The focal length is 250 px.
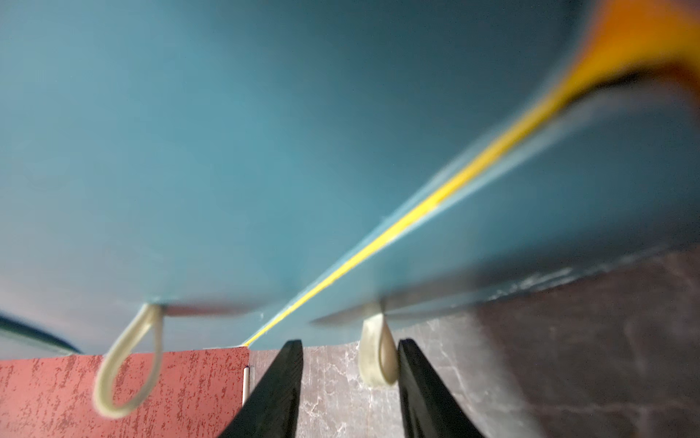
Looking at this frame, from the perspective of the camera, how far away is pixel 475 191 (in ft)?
0.13

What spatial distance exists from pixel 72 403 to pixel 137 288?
2.195 ft

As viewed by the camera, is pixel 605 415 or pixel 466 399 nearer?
pixel 605 415

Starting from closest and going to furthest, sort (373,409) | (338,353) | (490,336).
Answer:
(490,336) < (373,409) < (338,353)

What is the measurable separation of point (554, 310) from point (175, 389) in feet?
2.27

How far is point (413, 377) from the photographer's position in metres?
0.07

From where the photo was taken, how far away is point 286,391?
6.9 cm

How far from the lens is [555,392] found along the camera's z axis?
0.242 feet

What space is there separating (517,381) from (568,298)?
1.27 inches

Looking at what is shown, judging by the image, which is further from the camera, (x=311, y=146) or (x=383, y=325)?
(x=383, y=325)

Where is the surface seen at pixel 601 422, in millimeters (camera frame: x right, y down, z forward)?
(67, 51, 65)

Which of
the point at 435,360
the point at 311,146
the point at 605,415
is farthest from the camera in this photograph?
the point at 435,360

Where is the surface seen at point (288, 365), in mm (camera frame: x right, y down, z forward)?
(-18, 45, 78)

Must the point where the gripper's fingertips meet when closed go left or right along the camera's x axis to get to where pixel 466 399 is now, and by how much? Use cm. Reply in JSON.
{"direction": "right", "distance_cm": 4.9}

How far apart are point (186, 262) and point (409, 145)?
0.05 meters

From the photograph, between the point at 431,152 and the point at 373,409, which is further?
the point at 373,409

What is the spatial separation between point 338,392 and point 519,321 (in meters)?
0.15

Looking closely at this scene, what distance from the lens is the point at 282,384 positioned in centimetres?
7.1

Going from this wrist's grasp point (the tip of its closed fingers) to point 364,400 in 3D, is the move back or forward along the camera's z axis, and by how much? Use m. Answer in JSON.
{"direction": "forward", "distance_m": 0.065}

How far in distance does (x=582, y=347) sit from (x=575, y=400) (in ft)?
0.05

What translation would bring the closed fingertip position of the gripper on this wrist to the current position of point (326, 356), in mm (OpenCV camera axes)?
(-17, 67, 123)

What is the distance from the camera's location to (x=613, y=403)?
63 mm

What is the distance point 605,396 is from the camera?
65 mm

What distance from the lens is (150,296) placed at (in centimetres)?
6.8

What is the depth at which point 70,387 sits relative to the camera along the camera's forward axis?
45.5 cm

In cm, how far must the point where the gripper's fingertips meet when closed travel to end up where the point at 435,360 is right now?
5.0

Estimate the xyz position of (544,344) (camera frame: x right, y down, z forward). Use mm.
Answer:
(63, 39, 78)
